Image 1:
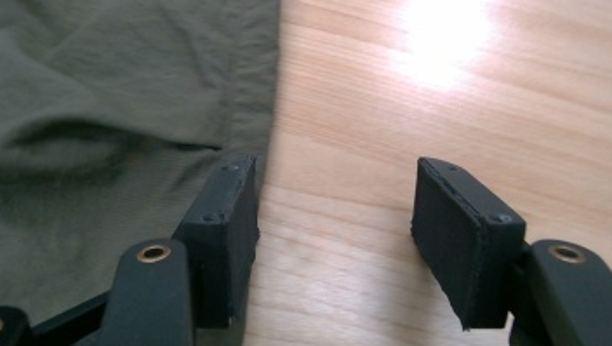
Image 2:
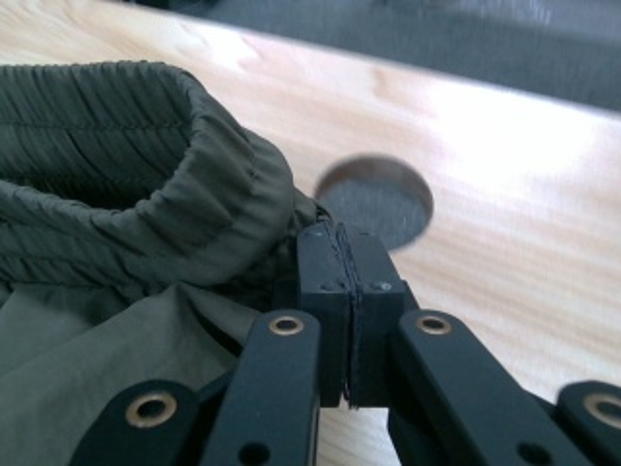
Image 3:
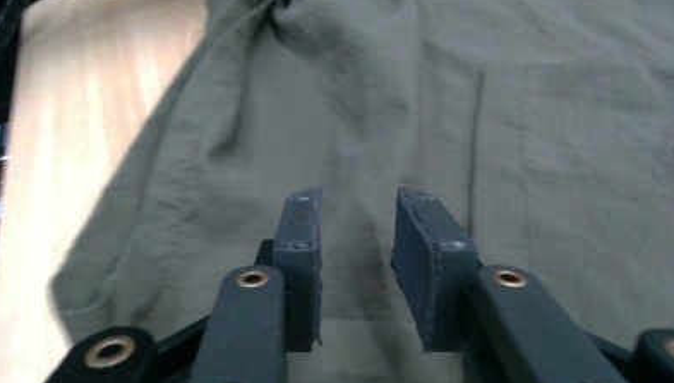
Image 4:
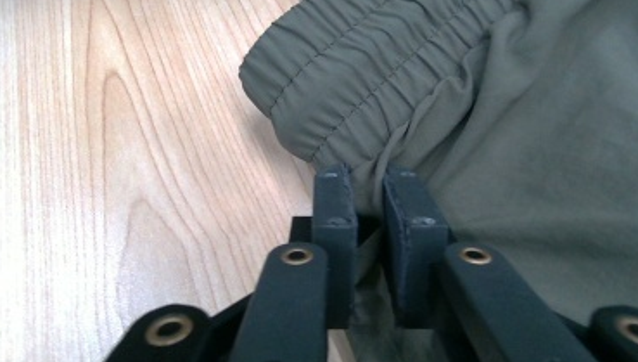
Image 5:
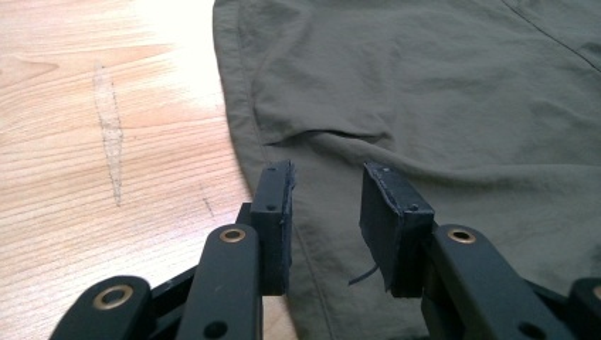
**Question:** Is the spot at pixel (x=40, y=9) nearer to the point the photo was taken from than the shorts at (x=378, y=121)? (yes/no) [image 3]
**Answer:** No.

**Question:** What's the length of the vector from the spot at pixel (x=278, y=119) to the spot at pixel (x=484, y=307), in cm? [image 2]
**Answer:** 12.5 cm.

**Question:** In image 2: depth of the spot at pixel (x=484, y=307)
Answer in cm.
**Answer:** 15.3 cm.

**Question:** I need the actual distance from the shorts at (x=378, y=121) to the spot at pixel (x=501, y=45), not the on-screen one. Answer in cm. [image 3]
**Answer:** 9.1 cm.

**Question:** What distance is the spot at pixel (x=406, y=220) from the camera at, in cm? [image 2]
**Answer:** 17.3 cm.

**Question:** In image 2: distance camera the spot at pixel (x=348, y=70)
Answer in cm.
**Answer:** 21.9 cm.

